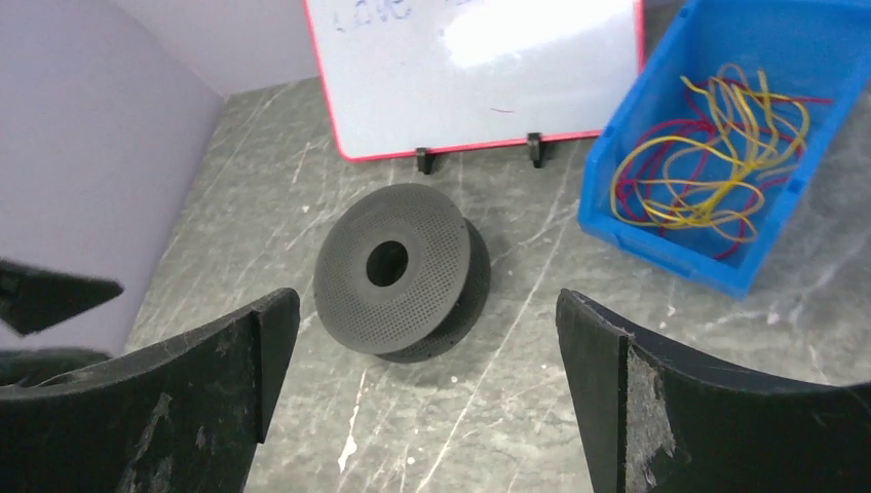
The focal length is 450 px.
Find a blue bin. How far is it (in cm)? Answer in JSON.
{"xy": [668, 253], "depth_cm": 38.0}
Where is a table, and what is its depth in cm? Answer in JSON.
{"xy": [514, 410], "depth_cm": 44.0}
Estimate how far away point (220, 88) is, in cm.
91.5
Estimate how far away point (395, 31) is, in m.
0.549
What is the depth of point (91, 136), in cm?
72.8
